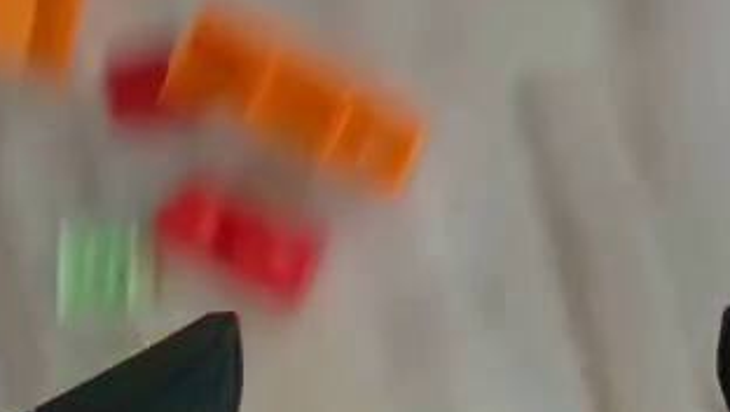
| sensor-to-spot at pixel (646, 204) distance | 29.6 cm. |
| deeper object, the spot at pixel (291, 394) vs the spot at pixel (216, 326) | The spot at pixel (291, 394). |
| which farther the spot at pixel (57, 352) or the spot at pixel (270, 261) | The spot at pixel (57, 352). |
| distance between the spot at pixel (216, 326) and the spot at pixel (525, 26) | 24.2 cm. |
| the spot at pixel (525, 26) observed depth | 31.0 cm. |
| the spot at pixel (436, 326) z distance from camera | 30.8 cm. |
| the spot at pixel (57, 352) / the spot at pixel (646, 204) distance | 25.4 cm. |
| Euclidean the spot at pixel (291, 394)–the spot at pixel (270, 261) | 6.5 cm. |
